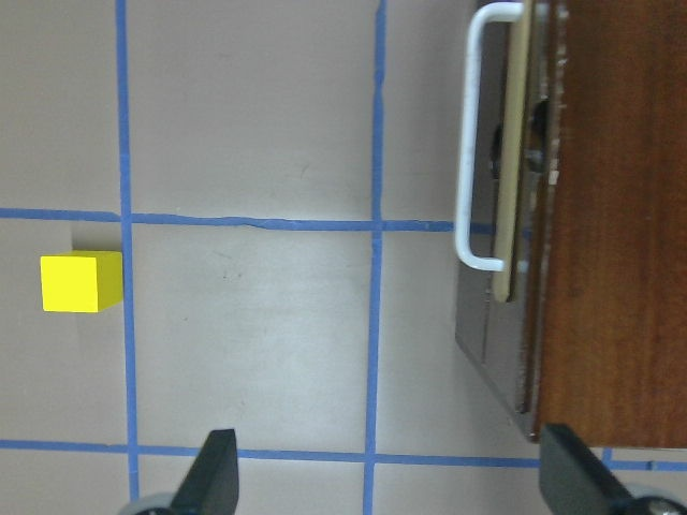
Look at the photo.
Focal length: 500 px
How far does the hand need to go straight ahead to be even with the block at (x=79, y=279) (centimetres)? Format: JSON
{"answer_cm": 27.0}
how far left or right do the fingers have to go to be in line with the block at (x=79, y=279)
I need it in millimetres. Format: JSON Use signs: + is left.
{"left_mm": 242}
